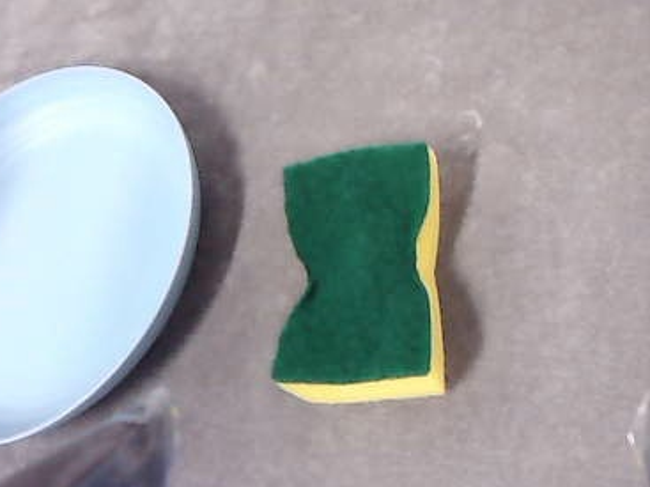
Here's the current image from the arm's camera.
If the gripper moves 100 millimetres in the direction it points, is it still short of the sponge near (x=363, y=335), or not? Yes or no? yes
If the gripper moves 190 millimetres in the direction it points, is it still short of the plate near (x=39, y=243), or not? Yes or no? yes
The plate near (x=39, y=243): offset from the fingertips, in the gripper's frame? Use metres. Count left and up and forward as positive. +0.198, -0.073, +0.299
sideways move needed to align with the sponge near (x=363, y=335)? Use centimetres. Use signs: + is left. +1.9
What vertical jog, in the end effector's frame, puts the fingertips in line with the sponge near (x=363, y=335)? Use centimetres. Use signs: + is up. -6.4
